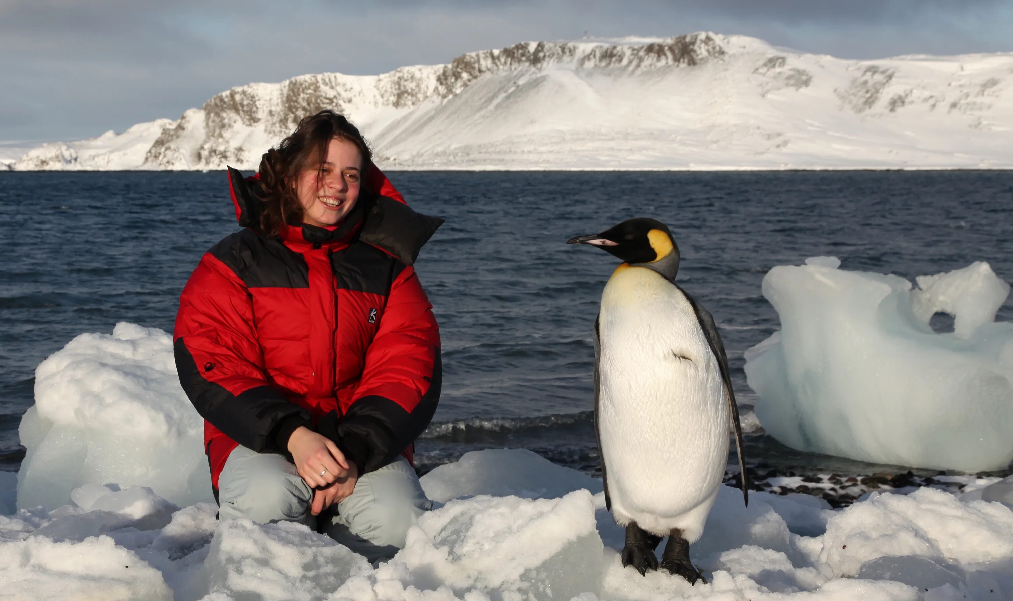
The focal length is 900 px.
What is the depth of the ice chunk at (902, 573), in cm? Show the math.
Endpoints: (863, 563), (961, 581)
Physical size ≈ 26.5 cm
Size in pixels = sqrt((961 - 863)^2 + (581 - 563)^2) = 100 px
Depth = focal length * physical size / size in pixels = 900 * 26.5 / 100 = 238.5 cm
